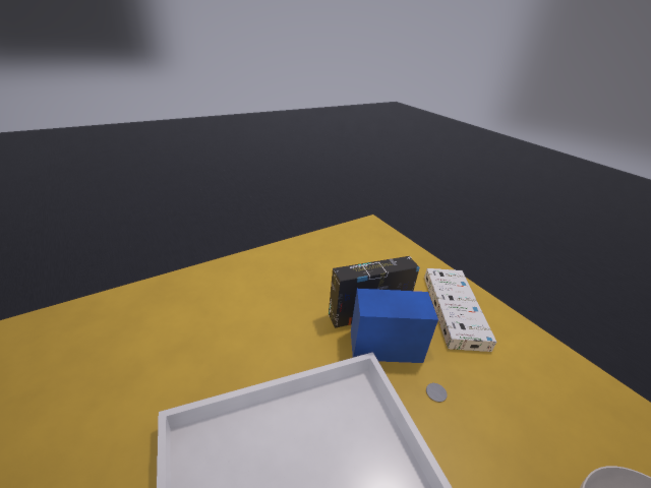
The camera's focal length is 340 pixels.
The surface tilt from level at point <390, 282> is 90 deg.
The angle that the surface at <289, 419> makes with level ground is 0 deg.
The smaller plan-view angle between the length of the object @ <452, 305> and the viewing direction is 1 deg.
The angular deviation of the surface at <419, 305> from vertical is 90 deg.
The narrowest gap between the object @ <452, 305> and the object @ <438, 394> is 5.9 cm.
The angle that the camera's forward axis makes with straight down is 56 deg.
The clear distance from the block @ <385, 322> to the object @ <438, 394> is 2.9 cm.
